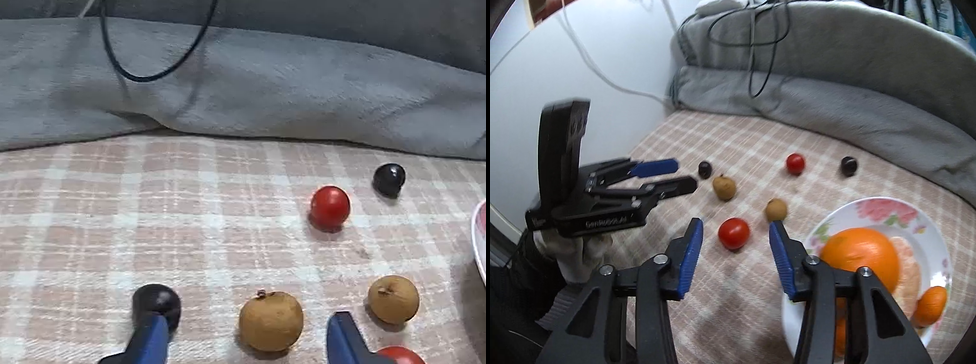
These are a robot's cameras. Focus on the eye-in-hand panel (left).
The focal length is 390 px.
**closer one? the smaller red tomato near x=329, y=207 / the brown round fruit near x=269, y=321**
The brown round fruit is closer to the camera.

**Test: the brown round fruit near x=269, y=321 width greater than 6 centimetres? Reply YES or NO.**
NO

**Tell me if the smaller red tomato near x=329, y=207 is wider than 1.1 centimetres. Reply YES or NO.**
YES

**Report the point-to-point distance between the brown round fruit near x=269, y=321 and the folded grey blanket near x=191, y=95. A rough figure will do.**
roughly 17 centimetres

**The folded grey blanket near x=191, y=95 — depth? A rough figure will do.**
Maybe 26 centimetres.

